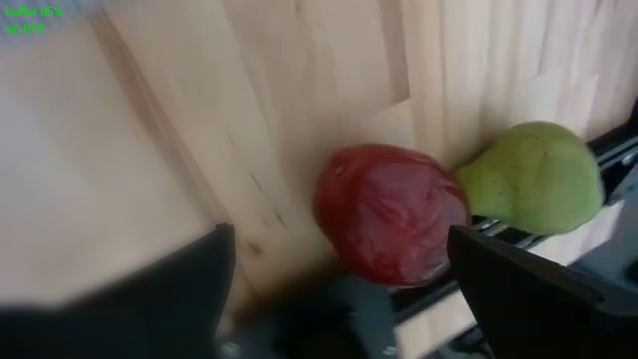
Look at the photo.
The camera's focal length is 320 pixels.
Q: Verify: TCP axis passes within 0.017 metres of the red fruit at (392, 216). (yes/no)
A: No
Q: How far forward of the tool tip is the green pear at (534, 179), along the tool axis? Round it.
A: 0.10 metres
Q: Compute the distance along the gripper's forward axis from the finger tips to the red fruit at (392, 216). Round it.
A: 0.05 metres
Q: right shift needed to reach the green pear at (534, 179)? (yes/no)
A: Yes
